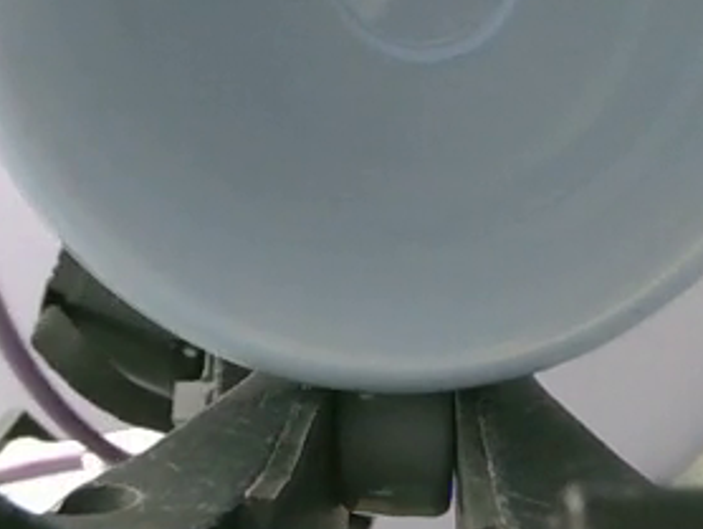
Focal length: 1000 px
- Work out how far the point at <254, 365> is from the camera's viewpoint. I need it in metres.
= 0.099
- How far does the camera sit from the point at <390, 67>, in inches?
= 4.4
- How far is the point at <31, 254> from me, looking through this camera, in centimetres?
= 82.3
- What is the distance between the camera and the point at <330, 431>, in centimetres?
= 10.5
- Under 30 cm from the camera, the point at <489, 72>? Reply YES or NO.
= YES
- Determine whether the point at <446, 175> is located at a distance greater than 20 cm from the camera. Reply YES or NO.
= NO
